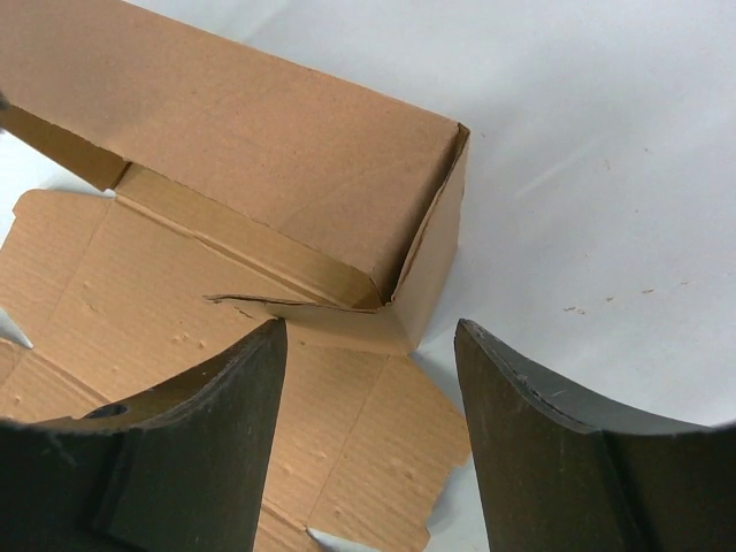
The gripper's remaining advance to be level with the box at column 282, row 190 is 1.1 cm.
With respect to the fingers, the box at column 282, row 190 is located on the left.
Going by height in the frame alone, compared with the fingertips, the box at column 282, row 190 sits higher.
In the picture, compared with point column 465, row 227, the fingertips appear lower.
